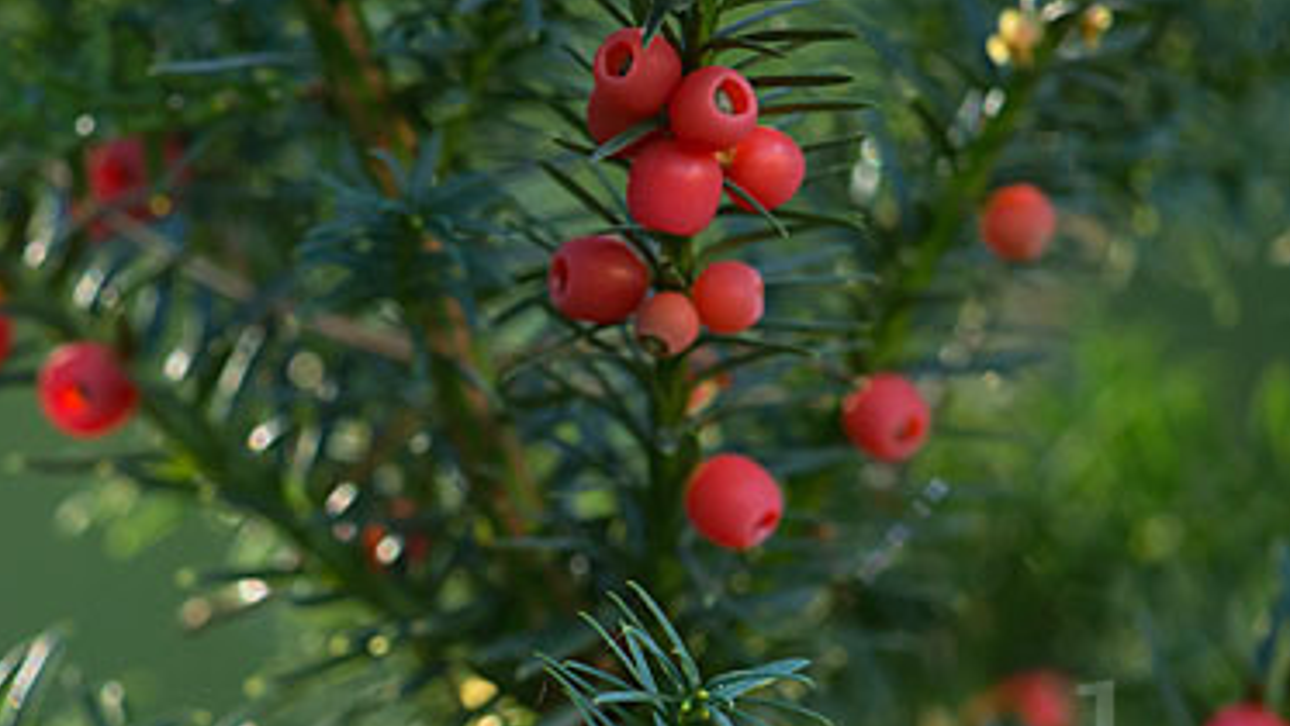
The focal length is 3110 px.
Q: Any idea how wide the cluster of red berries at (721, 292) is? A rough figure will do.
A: A gripper closing on the cluster of red berries at (721, 292) needs an opening of about 26 mm.
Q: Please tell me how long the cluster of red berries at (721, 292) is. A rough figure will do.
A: Physically, the cluster of red berries at (721, 292) is about 47 mm in length.
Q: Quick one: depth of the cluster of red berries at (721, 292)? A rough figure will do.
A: The range from the camera to the cluster of red berries at (721, 292) is 296 mm.
